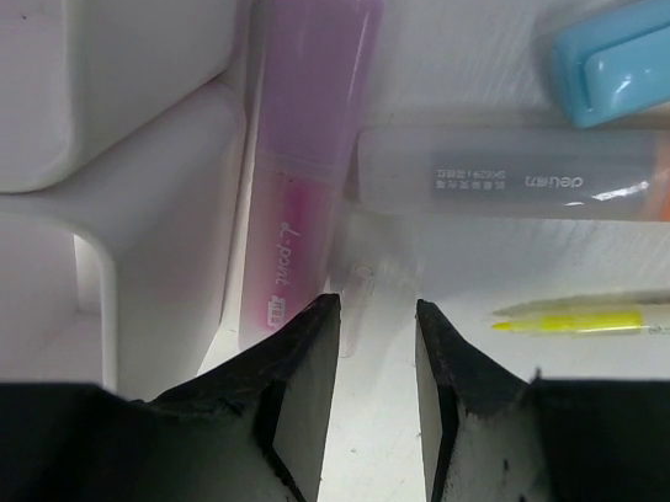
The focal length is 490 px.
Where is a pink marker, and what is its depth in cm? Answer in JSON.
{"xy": [326, 10], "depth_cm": 9.9}
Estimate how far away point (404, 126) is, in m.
0.126
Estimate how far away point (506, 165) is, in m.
0.119
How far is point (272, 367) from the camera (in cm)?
9.0
